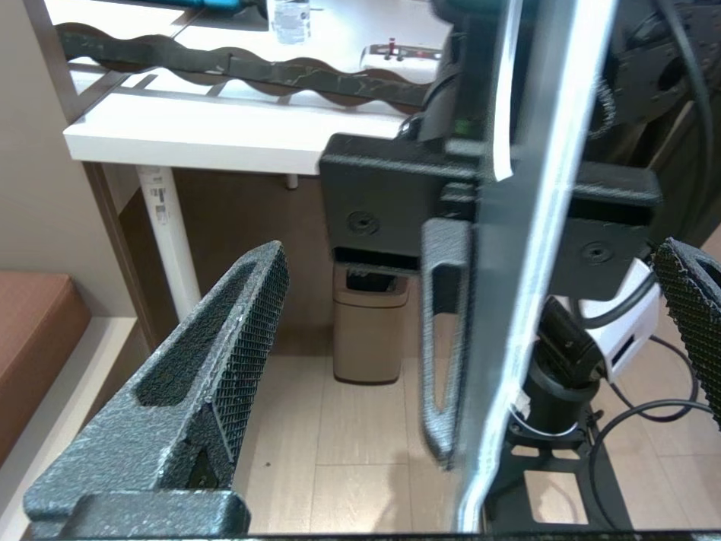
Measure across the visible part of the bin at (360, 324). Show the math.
Physical size ~ 14.9 cm
Edge pixels: (334, 321), (404, 331)
Apparent size = sqrt((404 - 334)**2 + (331 - 321)**2) = 71 px
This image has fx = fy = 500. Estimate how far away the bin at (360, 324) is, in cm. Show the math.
Depth = focal length * physical size / apparent size = 500 * 14.9 / 71 = 104.9 cm
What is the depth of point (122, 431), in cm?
7.3
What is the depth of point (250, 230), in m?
1.562
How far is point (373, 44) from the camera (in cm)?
72.6
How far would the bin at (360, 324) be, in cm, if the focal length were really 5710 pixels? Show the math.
Depth = focal length * physical size / apparent size = 5710 * 14.9 / 71 = 1198.3 cm
